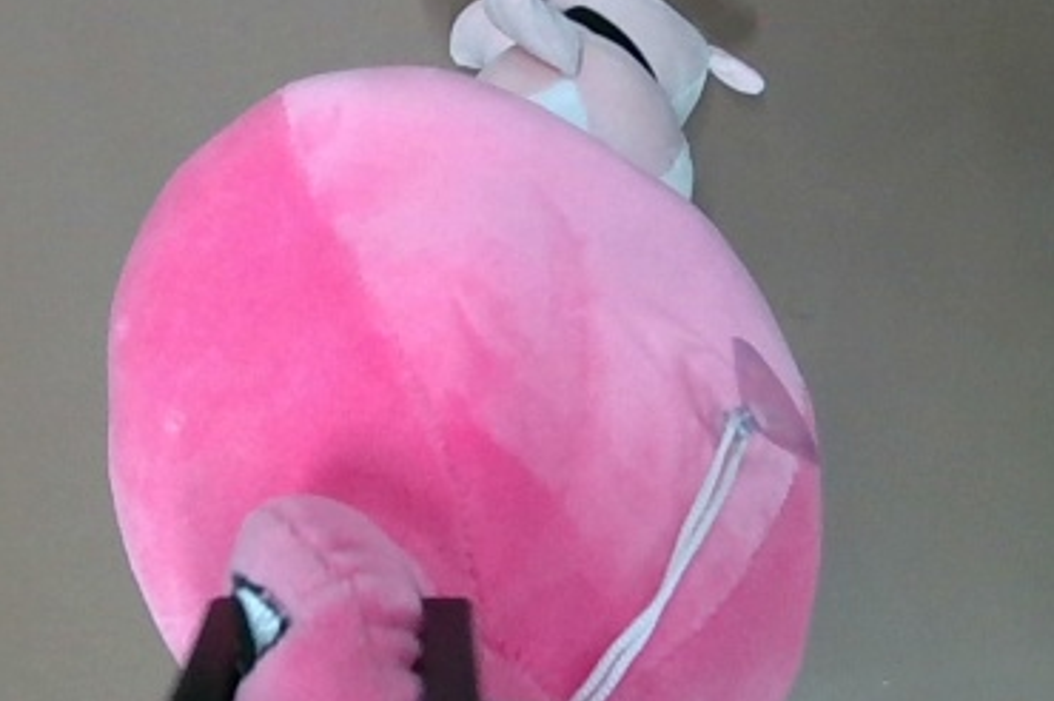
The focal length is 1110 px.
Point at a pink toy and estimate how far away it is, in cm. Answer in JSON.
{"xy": [440, 351], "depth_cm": 17.4}
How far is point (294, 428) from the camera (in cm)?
17.4
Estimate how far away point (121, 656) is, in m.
0.715
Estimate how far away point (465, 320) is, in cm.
17.7
